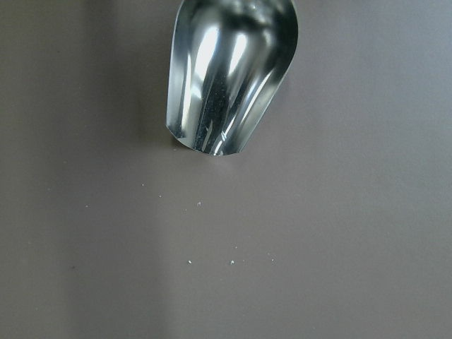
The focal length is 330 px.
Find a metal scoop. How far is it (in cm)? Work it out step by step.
Location: (234, 46)
Opposite edges: (170, 70), (281, 80)
Apparent span = √((281 − 170)² + (80 − 70)²) = 111 px
Physical span ≈ 9.1 cm
Distance from the camera = focal length × physical span / apparent span = 330 × 9.1 / 111 = 27.1 cm
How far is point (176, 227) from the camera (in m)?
0.302
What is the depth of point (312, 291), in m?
0.313
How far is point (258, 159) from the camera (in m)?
0.301
